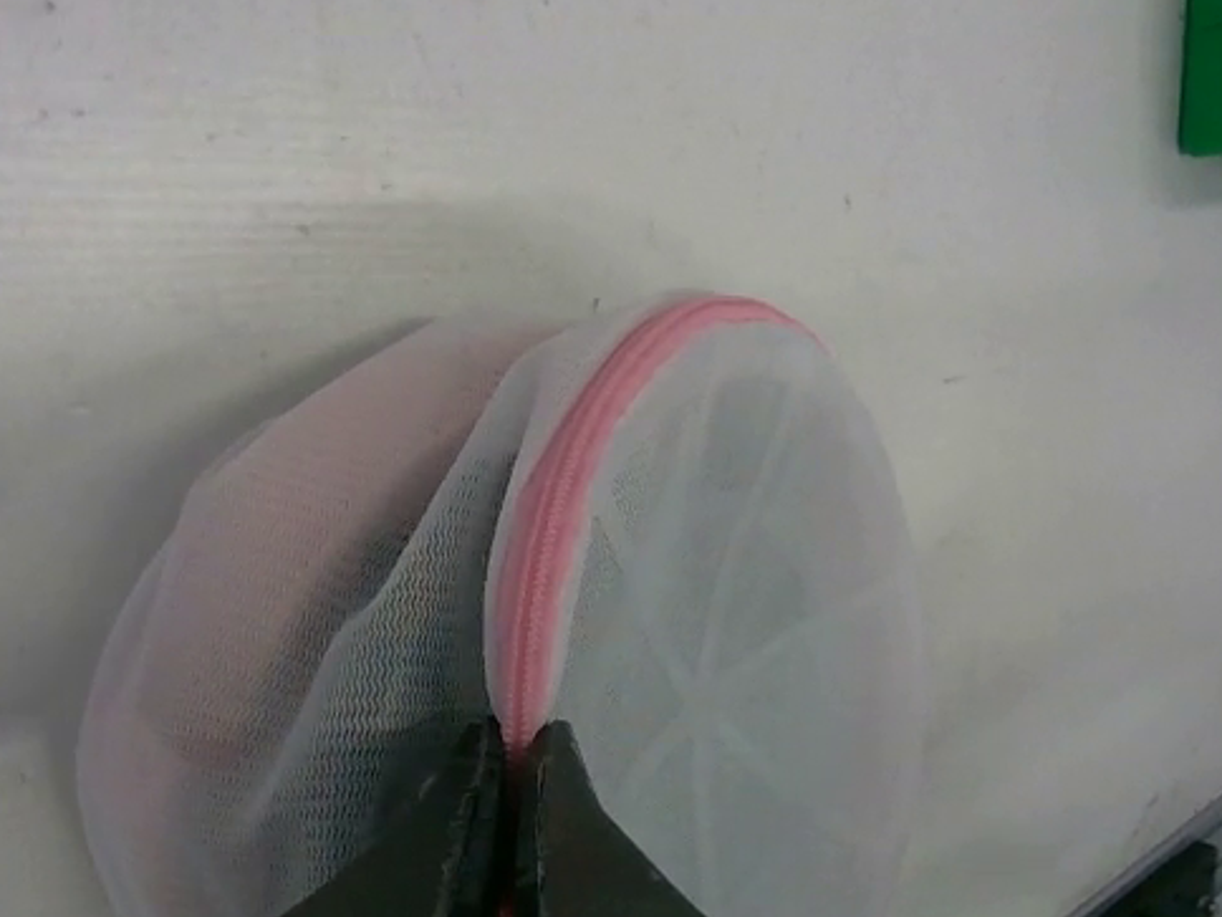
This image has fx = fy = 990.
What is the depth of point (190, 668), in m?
0.163
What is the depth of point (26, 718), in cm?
19.0
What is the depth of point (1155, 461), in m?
0.449
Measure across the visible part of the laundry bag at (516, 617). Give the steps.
Actual size: about 18.1 cm
Edge pixels: (127, 604), (919, 632)
Size in pixels = sqrt((919 - 127)^2 + (632 - 604)^2) = 792 px
